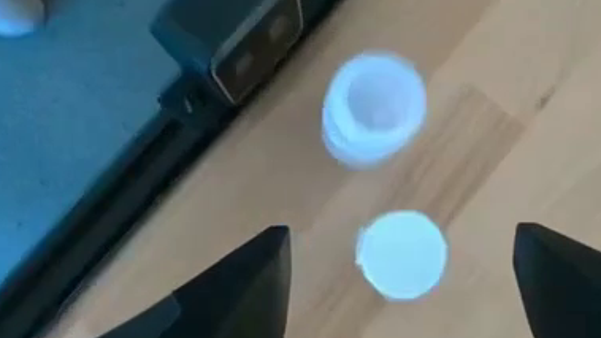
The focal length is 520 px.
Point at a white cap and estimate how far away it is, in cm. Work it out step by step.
Location: (400, 245)
Edges: (378, 219), (429, 290)
Size in the image = √((429 − 378)² + (290 − 219)²) = 87 px
Physical size ≈ 2.6 cm
Distance from the camera = focal length × physical size ÷ size in the image = 520 × 2.6 ÷ 87 = 15.5 cm
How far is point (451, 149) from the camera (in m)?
0.225
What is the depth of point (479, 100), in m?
0.228
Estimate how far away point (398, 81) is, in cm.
16.1
